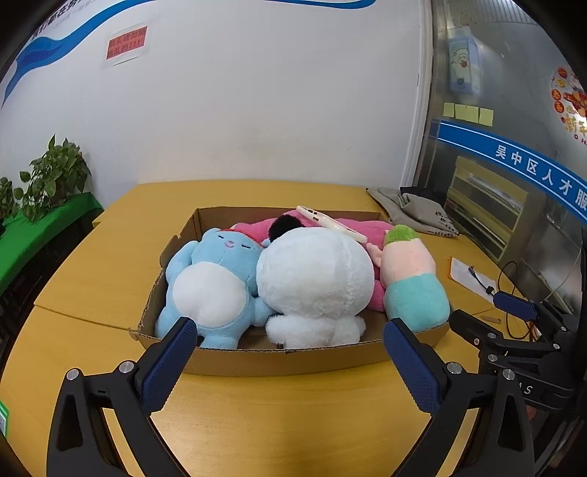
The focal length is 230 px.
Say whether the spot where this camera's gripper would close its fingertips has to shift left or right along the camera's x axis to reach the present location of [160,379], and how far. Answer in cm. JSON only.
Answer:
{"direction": "left", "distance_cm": 4.9}

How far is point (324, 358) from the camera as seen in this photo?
0.804ft

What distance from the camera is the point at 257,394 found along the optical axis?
0.815ft

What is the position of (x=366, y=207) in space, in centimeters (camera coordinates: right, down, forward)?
(29.1, -16.7, 80.9)

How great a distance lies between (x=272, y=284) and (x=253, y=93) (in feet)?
2.767

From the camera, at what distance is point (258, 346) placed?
1.003 feet

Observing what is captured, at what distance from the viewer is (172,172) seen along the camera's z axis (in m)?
0.891

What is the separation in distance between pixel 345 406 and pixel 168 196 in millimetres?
860

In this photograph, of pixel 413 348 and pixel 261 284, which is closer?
pixel 413 348

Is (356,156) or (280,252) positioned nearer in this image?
(280,252)

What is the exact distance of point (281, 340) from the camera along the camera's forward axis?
27.0 cm

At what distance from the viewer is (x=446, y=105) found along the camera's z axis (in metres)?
0.720

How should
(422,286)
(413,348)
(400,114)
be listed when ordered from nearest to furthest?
(413,348), (422,286), (400,114)

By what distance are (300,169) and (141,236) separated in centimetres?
71.1

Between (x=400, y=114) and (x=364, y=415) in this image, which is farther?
(x=400, y=114)

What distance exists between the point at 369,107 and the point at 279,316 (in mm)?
968

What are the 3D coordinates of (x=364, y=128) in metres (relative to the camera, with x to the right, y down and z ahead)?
(0.336, -0.556, 0.867)

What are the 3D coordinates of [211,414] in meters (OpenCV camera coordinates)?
(-0.097, 0.201, 0.214)

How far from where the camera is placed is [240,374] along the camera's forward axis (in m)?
0.258

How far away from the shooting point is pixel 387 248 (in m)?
0.341

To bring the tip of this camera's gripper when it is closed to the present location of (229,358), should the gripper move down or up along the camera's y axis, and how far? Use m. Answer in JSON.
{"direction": "down", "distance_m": 0.081}

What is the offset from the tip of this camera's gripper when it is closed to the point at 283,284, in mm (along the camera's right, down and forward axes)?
(-7, 2, 129)

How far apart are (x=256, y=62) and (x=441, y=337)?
1045 millimetres

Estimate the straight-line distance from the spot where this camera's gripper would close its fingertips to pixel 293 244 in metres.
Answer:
0.144

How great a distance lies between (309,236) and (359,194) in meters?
0.760

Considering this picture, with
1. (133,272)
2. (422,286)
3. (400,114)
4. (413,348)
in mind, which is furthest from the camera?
(400,114)

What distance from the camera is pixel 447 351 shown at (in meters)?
0.304
